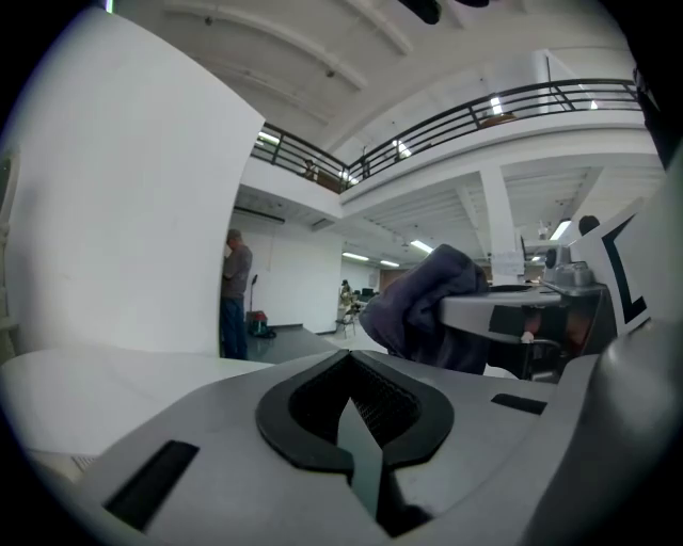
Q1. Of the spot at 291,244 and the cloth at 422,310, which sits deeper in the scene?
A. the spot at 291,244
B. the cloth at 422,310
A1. A

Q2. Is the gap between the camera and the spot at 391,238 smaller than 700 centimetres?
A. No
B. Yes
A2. B

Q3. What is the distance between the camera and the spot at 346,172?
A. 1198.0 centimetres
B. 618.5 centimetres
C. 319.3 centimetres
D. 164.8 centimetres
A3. C

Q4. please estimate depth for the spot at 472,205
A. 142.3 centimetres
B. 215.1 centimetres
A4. B

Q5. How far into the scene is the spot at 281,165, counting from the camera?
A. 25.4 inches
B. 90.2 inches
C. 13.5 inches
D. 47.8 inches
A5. B

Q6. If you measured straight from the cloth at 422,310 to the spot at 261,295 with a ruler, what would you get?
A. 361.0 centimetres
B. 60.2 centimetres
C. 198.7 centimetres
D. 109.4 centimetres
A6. A

